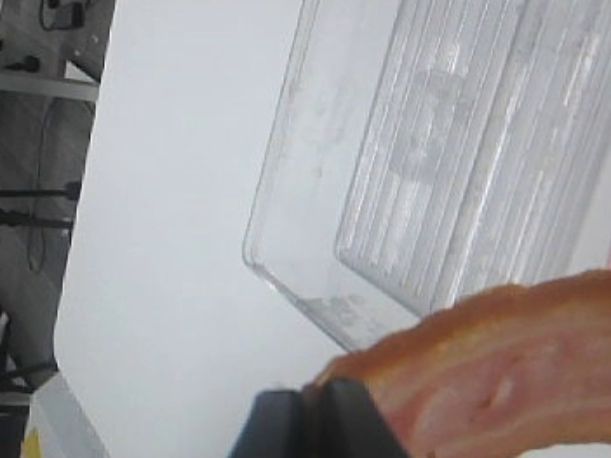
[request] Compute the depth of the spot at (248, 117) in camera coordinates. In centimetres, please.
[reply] 52.2 cm.
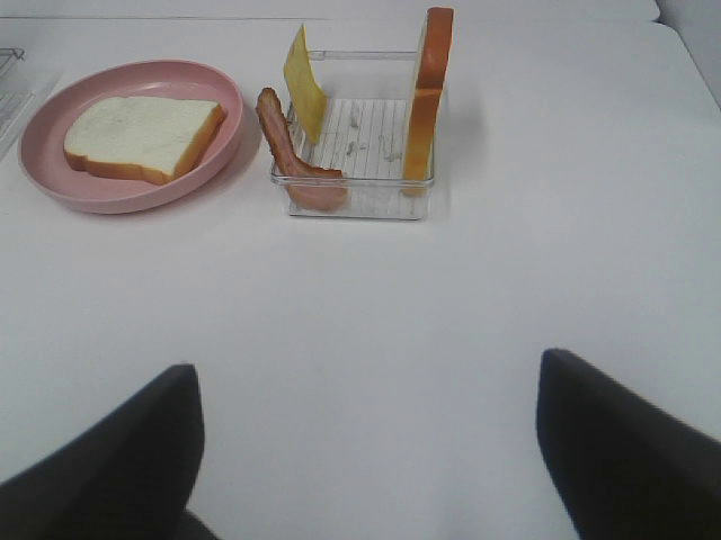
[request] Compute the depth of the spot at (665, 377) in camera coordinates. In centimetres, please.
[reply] 37.5 cm.
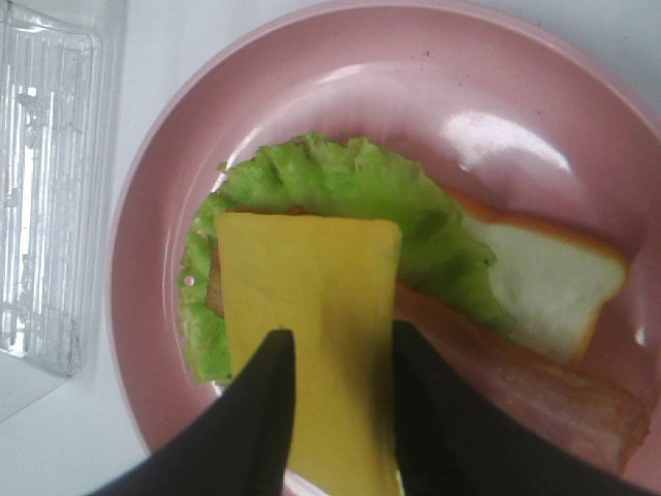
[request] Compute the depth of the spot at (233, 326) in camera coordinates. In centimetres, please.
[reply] 16.9 cm.
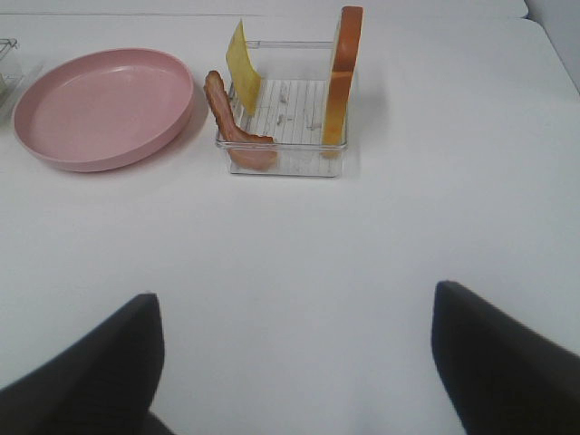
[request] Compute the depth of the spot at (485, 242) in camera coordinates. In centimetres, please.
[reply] 41.8 cm.
